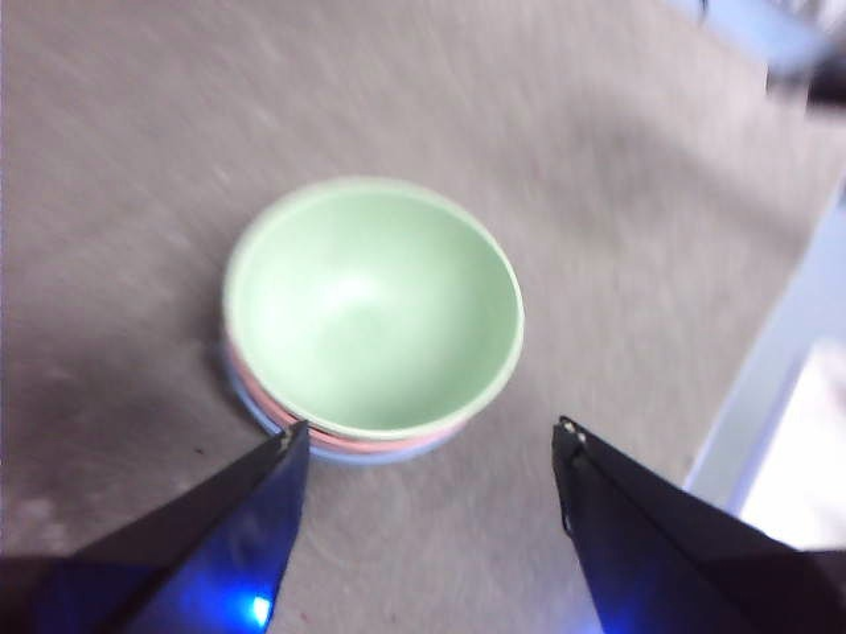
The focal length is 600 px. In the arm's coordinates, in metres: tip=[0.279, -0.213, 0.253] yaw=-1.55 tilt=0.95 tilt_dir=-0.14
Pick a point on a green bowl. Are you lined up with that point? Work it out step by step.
Green bowl: at (373, 305)
Where the gripper would land if lowered straight down: (340, 600)
Offset right in the picture ≈ 0.005 m
Offset up in the picture ≈ 0.172 m
Picture right, in the arm's axes = (cos(yaw), sin(yaw)) = (cos(-1.55), sin(-1.55)) = (0.021, -1.000)
Picture up, in the arm's axes = (-sin(yaw), cos(yaw)) = (1.000, 0.021)
Move = offset right × picture right + offset up × picture up = 0.005 × (0.021, -1.000) + 0.172 × (1.000, 0.021) = (0.172, -0.001) m
Goal = tip + move = (0.279, -0.213) + (0.172, -0.001) = (0.451, -0.214) m
Length of the move = √(0.172² + (-0.001)²) = 0.172 m
Lined up (within 0.02 m)? 0.172 ≥ 0.02, so no
